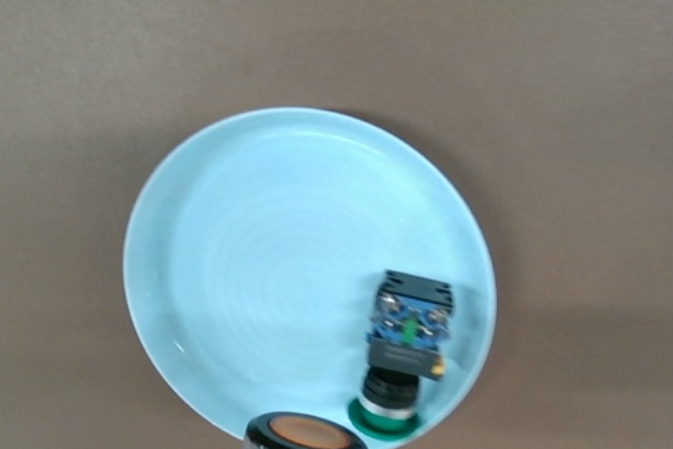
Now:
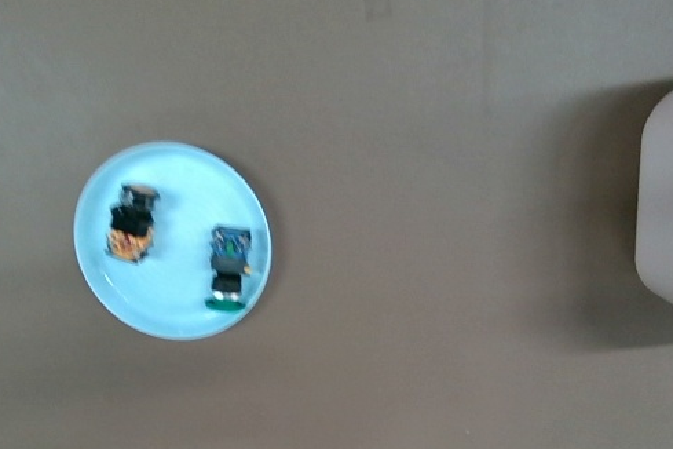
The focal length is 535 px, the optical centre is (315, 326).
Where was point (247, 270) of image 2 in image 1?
[436, 370]
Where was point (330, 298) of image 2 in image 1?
[585, 418]
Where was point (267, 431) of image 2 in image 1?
out of view
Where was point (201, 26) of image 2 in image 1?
out of view
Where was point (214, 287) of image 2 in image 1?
[367, 388]
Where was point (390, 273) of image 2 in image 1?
out of view
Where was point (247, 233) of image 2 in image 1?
[445, 296]
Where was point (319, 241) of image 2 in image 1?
[588, 317]
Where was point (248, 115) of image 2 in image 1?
[483, 44]
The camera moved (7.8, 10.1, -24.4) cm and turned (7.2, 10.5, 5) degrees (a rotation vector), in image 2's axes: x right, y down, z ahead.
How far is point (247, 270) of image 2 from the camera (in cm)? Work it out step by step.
Match in image 1: (436, 370)
Lens distortion: small
Corrected for the turn = (436, 370) rotated by (-7.2, -10.5, -5) degrees = (343, 430)
Parallax in y = 430 − 270 = 160 px
Pixels from centre = 430 − 326 = 104 px
Depth = (focal length × move down − pixels from centre × move ahead) ÷ parallax = (535 × 10.1 − 104 × (-24.4)) ÷ 160 = (5403.5 − (-2537.6)) ÷ 160 = 7941.1 ÷ 160 = 49.6 cm
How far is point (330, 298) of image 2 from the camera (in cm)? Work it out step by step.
Match in image 1: (585, 418)
Lens distortion: small
Corrected for the turn = (585, 418) rotated by (-7.2, -10.5, -5) degrees = (486, 461)
Parallax in y = 461 − 298 = 163 px
Pixels from centre = 461 − 326 = 135 px
Depth = (focal length × move down − pixels from centre × move ahead) ÷ parallax = (535 × 10.1 − 135 × (-24.4)) ÷ 163 = (5403.5 − (-3294)) ÷ 163 = 8697.5 ÷ 163 = 53.4 cm
